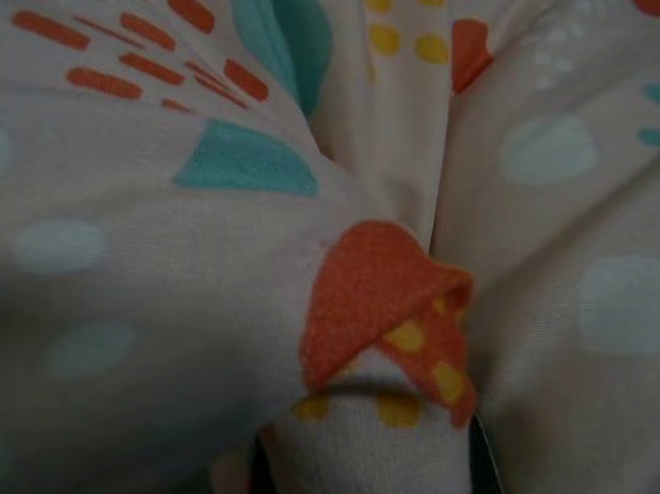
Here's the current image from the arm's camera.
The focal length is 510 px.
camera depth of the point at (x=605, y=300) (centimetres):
7.4
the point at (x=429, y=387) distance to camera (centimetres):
5.9
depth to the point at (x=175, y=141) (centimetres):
6.4
